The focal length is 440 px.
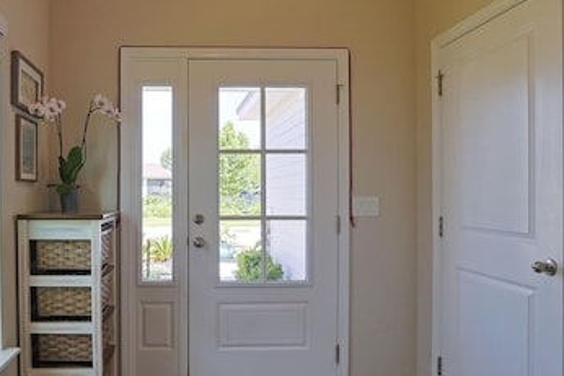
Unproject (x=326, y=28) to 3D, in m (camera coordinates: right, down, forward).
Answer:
(0.24, -0.96, 2.76)

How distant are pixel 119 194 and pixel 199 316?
863 mm

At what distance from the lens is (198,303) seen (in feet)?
8.41

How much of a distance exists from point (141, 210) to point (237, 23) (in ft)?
4.10

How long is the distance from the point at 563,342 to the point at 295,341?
50.7 inches

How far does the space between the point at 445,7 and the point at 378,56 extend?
0.41m

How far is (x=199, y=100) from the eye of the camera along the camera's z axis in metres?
2.56

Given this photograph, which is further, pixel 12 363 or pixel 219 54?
pixel 219 54

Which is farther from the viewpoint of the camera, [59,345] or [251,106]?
[251,106]

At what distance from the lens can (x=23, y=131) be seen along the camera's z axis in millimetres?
1908

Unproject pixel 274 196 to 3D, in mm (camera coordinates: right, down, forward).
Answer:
(-67, 48, 2673)

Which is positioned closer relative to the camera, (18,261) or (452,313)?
(18,261)

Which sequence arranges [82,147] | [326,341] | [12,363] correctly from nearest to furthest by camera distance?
[12,363]
[82,147]
[326,341]

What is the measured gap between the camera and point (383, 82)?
2.85 m

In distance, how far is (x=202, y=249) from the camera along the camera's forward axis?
2.57 meters

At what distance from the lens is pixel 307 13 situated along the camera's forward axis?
8.95 feet

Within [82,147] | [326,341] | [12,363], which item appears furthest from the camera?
[326,341]

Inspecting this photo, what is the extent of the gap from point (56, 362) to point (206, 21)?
2.03 meters

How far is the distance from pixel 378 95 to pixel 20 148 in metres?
2.05

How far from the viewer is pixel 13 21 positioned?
183 centimetres

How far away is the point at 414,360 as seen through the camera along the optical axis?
2868mm

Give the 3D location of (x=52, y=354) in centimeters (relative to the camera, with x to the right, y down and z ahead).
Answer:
(-109, 80, 193)

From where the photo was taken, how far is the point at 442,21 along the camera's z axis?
263 centimetres
